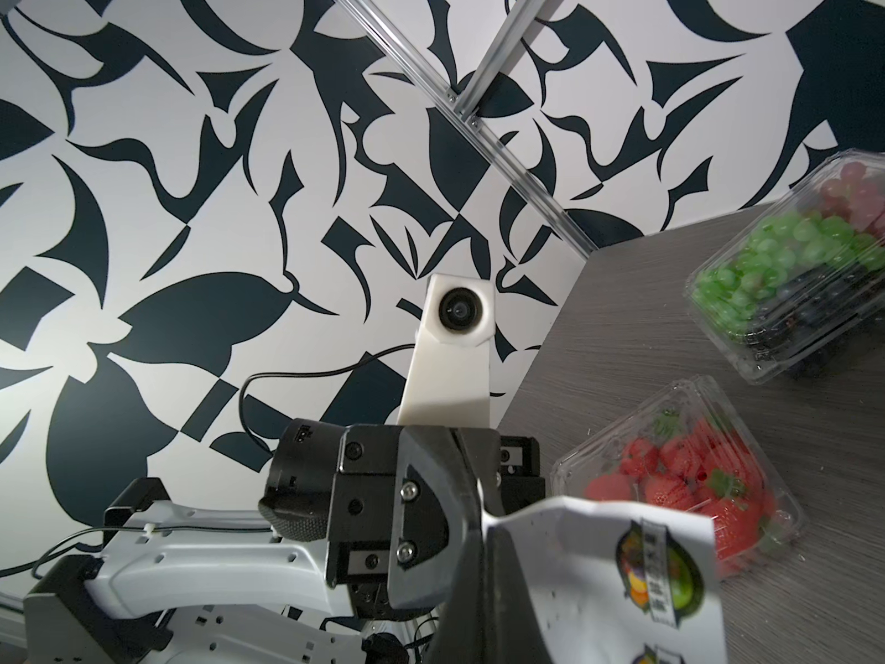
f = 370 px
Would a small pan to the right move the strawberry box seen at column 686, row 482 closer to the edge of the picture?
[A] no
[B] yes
A
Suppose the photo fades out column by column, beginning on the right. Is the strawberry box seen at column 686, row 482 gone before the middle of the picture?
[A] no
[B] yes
B
